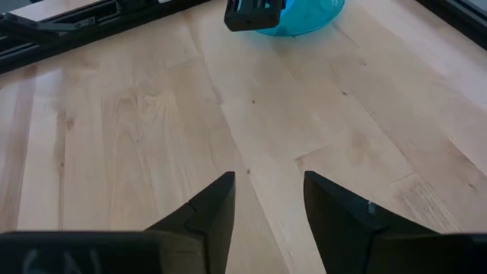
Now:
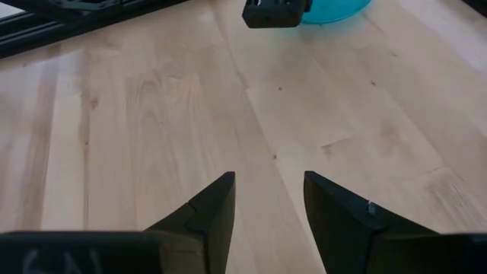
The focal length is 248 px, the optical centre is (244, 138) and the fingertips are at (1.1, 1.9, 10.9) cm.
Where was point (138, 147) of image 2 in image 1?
[114, 166]
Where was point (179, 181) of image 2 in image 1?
[154, 199]
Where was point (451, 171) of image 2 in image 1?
[420, 178]
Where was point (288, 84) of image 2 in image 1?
[262, 97]
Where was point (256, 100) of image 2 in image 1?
[230, 115]
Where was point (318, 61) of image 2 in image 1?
[291, 73]
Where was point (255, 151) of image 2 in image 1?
[229, 166]
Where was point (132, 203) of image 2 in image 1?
[106, 223]
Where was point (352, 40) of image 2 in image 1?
[325, 51]
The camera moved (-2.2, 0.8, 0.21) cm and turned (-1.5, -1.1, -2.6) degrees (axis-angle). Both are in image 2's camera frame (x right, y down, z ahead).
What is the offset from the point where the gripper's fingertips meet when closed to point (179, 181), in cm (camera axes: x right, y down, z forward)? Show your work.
Match in image 1: (154, 199)
Lens distortion: small
Corrected for the turn = (154, 199) rotated by (1.5, 1.1, 2.6) degrees = (157, 188)
Parallax in x = 157 − 179 = -22 px
Pixels from centre = 157 − 244 = -87 px
Depth = (focal length × move right − pixels from centre × move ahead) ÷ parallax = (248 × (-2.2) − (-87) × 0.21) ÷ (-22) = (-545.6 − (-18.27)) ÷ (-22) = -527.33 ÷ (-22) = 24.0 cm
Right of the camera = (x − centre x) × depth ÷ focal length = (179 − 244) × 24.0 ÷ 248 = -6.3 cm
Down from the camera = (y − centre y) × depth ÷ focal length = (181 − 138) × 24.0 ÷ 248 = 4.2 cm
Offset = (right, down, depth) − fingertips = (-6.3, 4.2, 24.0) − (1.1, 1.9, 10.9) = (-7.4, 2.3, 13.1) cm
Is that point where the fingertips would close? no
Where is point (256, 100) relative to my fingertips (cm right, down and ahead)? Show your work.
Match in image 1: (230, 115)
Lens distortion: small
Corrected for the turn = (230, 115) rotated by (1.5, 1.1, 2.6) degrees = (236, 108)
Parallax in x = 236 − 256 = -20 px
Pixels from centre = 236 − 244 = -8 px
Depth = (focal length × move right − pixels from centre × move ahead) ÷ parallax = (248 × (-2.2) − (-8) × 0.21) ÷ (-20) = (-545.6 − (-1.68)) ÷ (-20) = -543.92 ÷ (-20) = 27.2 cm
Right of the camera = (x − centre x) × depth ÷ focal length = (256 − 244) × 27.2 ÷ 248 = 1.3 cm
Down from the camera = (y − centre y) × depth ÷ focal length = (100 − 138) × 27.2 ÷ 248 = -4.2 cm
Offset = (right, down, depth) − fingertips = (1.3, -4.2, 27.2) − (1.1, 1.9, 10.9) = (0.2, -6.1, 16.3) cm
Is that point where the fingertips would close? no
